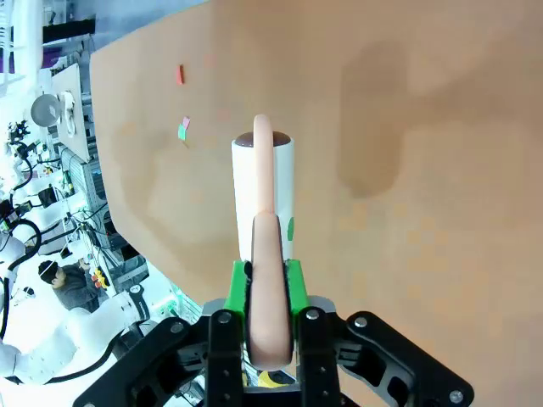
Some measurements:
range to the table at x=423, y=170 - 24.7 cm
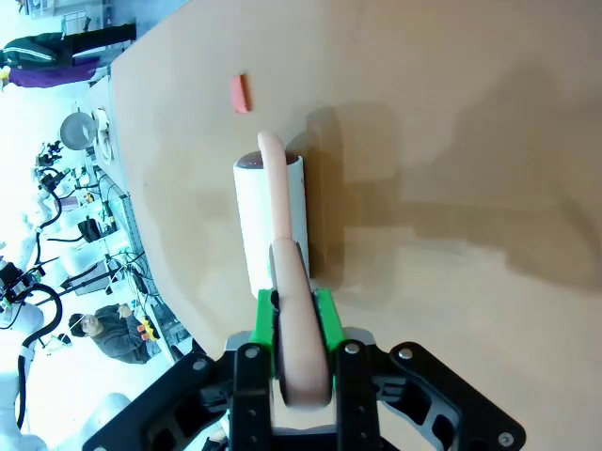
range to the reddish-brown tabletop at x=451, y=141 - 14.5 cm
